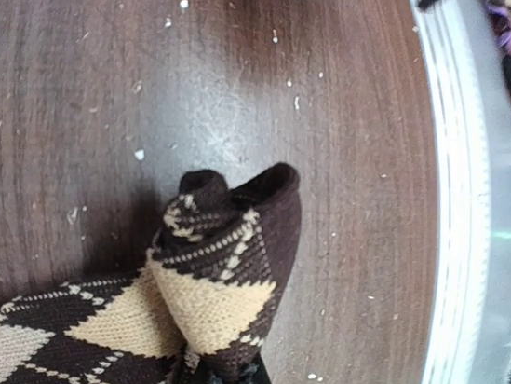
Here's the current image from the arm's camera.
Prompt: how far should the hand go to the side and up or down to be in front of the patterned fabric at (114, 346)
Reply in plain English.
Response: Before approaching the patterned fabric at (114, 346), the arm must first move 3.0 cm to the left and 2.2 cm up.

